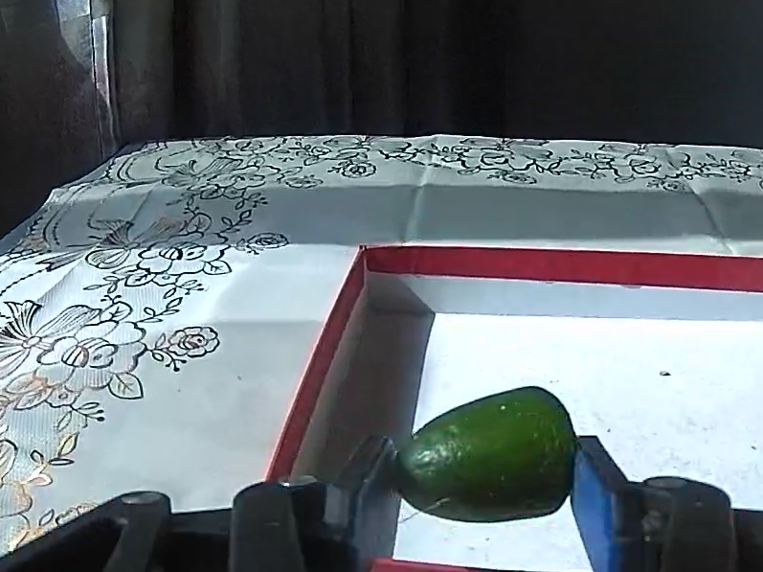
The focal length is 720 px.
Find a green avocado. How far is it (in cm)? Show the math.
Pixel: (495, 458)
Opposite edges: (401, 468), (575, 446)
Apparent size = sqrt((575 - 401)^2 + (468 - 446)^2) = 175 px
True size ≈ 3.3 cm
Distance from the camera = focal length * true size / apparent size = 720 * 3.3 / 175 = 13.6 cm
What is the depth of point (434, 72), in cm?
114.5
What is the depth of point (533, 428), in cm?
13.1
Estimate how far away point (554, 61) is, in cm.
129.4
